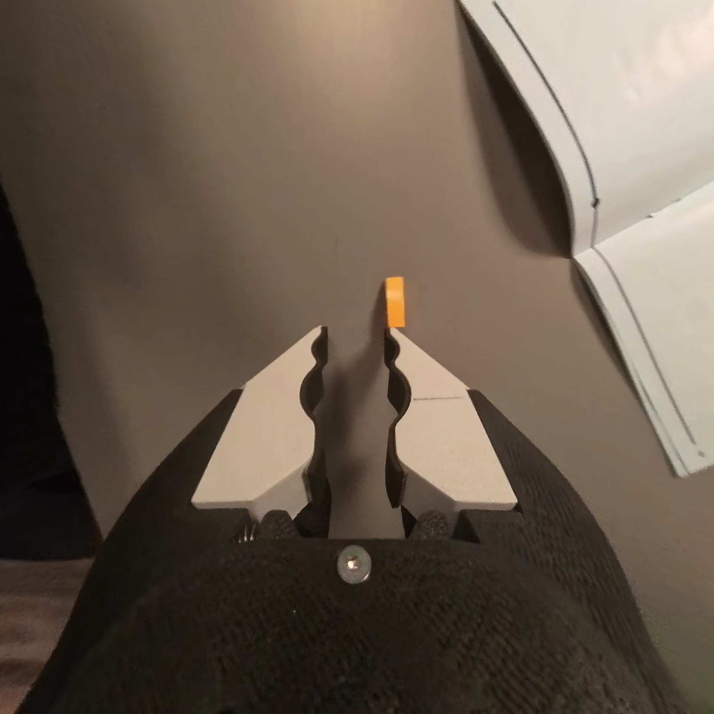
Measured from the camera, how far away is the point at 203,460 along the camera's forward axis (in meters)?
0.072

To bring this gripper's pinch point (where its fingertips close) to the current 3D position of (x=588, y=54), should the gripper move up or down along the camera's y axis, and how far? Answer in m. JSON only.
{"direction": "up", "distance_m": 0.101}

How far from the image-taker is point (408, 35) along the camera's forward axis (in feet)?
0.424

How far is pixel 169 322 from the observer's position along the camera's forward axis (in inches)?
6.61

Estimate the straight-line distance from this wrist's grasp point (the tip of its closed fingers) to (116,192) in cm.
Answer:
14.4

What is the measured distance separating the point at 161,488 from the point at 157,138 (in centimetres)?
17.0

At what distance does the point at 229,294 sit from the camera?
6.34 inches

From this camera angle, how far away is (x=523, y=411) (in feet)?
0.515

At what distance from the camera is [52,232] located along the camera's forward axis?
6.45 inches

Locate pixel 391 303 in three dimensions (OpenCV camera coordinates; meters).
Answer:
(0.016, -0.026, 0.144)

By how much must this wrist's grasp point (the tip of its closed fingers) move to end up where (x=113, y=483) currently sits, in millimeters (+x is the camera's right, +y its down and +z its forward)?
(-157, 95, 41)

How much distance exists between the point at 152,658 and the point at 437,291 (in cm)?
14.8

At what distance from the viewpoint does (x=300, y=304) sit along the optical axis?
0.159 m

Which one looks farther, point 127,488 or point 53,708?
point 127,488

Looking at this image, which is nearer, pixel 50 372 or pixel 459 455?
pixel 459 455

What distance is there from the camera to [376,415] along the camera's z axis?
0.545 ft

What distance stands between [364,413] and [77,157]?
7.88 inches

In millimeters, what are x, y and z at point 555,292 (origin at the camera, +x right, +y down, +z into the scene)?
(96, -31, 144)

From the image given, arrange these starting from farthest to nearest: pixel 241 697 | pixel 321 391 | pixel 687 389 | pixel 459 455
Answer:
1. pixel 687 389
2. pixel 321 391
3. pixel 459 455
4. pixel 241 697

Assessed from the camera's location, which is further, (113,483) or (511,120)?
(113,483)

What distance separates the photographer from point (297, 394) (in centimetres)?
9.2

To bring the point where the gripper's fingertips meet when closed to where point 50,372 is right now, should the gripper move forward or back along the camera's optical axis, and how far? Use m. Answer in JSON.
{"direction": "forward", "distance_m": 0.026}

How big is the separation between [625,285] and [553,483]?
12.2cm

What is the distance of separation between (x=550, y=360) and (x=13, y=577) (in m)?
2.244

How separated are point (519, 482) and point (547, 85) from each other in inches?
5.78

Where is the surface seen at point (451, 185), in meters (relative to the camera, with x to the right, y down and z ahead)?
(0.044, -0.080, 0.140)

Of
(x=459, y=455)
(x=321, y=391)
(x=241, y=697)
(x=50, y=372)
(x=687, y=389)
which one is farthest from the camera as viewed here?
(x=50, y=372)
